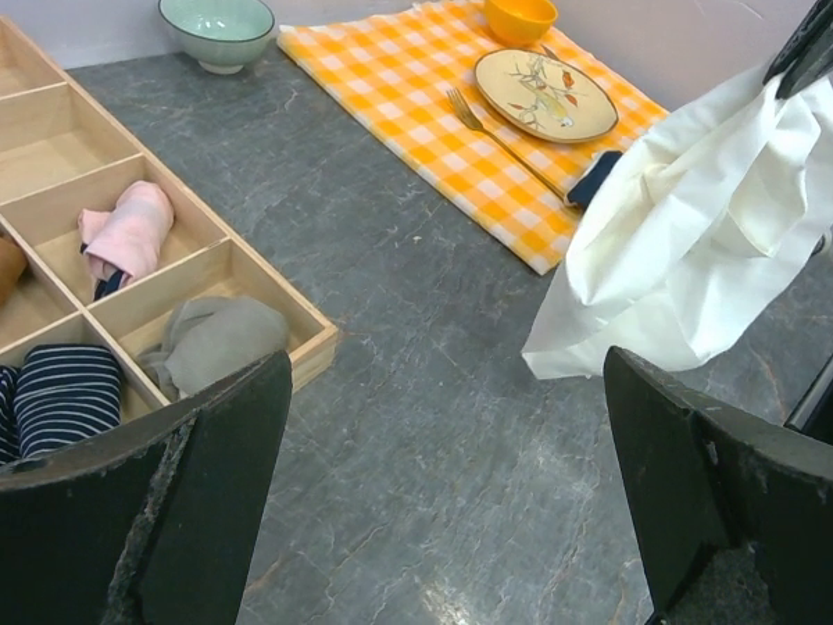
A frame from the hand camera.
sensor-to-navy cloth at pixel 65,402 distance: 12.0 inches
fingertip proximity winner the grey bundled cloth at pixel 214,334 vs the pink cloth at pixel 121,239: the grey bundled cloth
